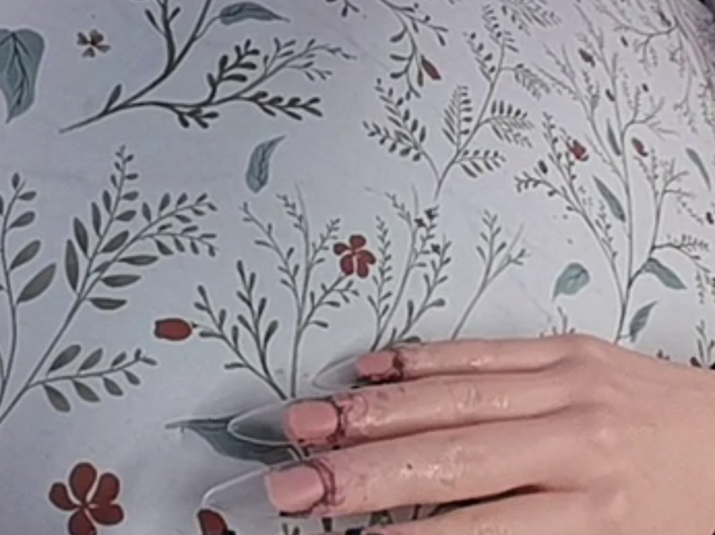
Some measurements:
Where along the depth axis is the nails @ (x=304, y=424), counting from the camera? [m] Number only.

0.157

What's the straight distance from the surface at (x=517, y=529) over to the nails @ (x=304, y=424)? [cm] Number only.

5.7

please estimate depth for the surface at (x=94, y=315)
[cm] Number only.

15.9

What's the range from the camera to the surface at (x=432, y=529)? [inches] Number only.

5.9

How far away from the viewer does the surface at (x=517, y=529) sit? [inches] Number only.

6.3

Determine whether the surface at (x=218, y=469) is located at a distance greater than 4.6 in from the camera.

Yes

